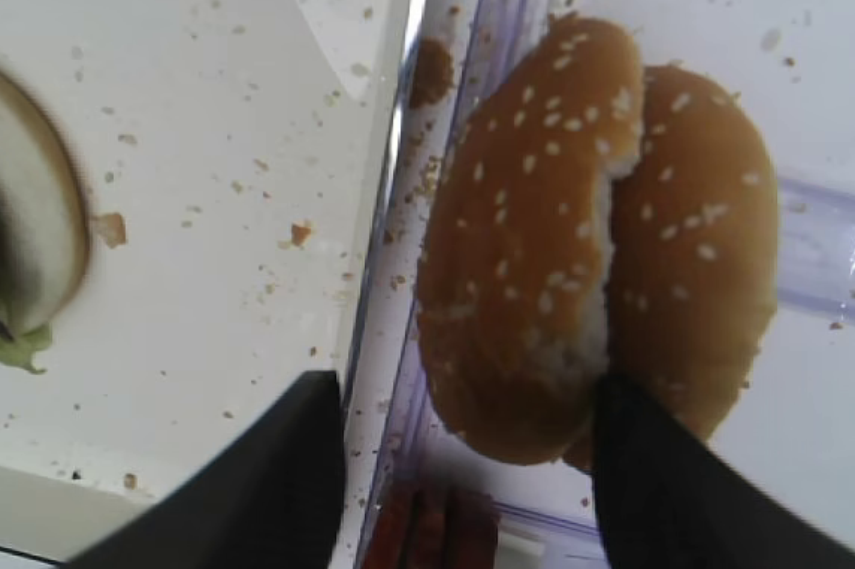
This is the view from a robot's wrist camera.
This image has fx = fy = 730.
In the gripper's forward direction, the gap from the tips to the plain sesame bun seen at <517, 250> measures 0.005 meters.
The horizontal and vertical correction to target the plain sesame bun seen at <517, 250> is 0.008 meters to the right and 0.030 meters up.
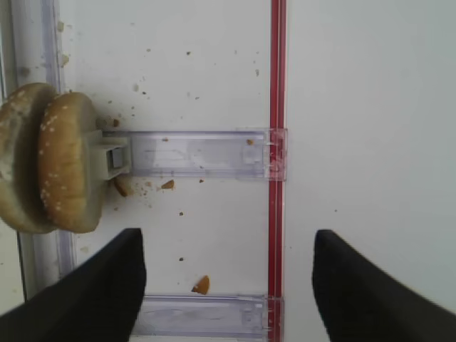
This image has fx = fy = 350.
In the gripper's forward direction, the gap from the tips to the plain sesame bun seen at <23, 211> measures 0.062 meters.
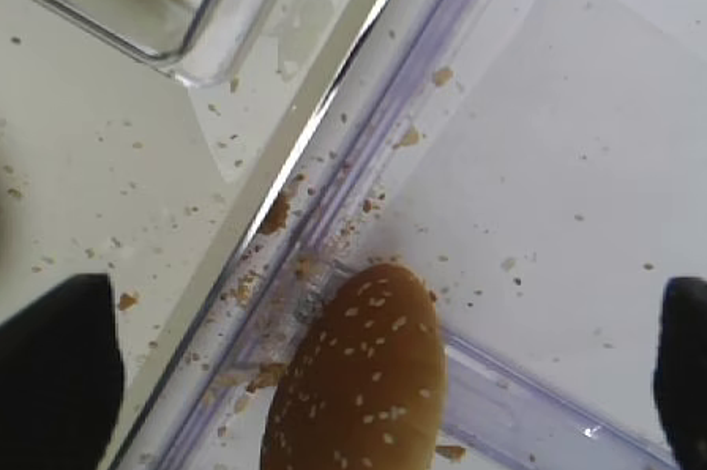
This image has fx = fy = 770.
In the gripper's forward direction, the gap from the tips to the plain sesame bun seen at <359, 402> measures 0.058 meters.
